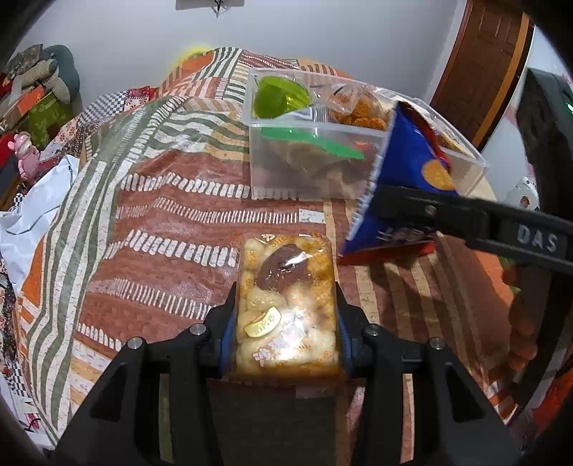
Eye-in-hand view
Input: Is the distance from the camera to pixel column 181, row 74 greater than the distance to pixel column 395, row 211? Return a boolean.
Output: True
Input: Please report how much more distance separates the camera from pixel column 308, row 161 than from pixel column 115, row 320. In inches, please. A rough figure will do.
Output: 2 inches.
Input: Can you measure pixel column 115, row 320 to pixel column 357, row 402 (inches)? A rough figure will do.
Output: 6 inches.
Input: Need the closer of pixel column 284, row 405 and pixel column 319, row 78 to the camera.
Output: Pixel column 284, row 405.
